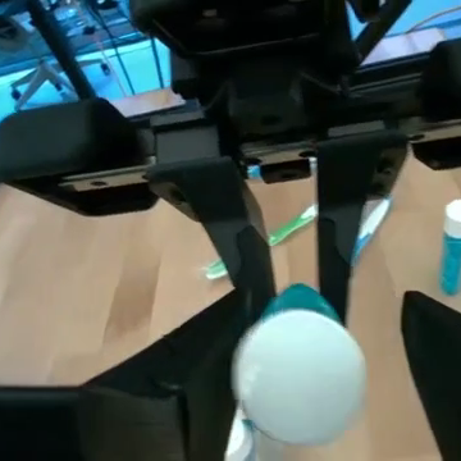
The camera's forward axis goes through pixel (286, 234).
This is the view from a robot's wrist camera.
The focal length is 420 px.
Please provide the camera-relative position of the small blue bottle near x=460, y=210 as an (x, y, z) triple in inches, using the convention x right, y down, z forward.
(5.0, -0.7, 12.0)

